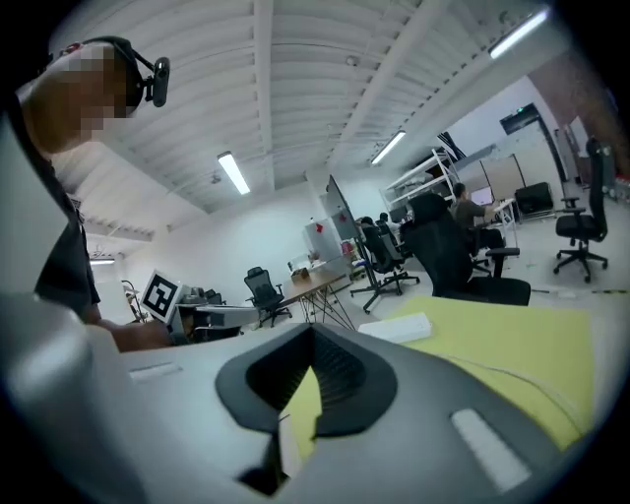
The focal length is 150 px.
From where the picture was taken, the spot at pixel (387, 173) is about 411.0 cm away.
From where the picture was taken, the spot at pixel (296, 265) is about 248.4 cm away.
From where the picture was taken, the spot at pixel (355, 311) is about 196.8 cm away.
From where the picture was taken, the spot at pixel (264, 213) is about 326.9 cm away.
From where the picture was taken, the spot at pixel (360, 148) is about 314.9 cm away.
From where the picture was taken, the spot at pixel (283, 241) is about 331.7 cm away.
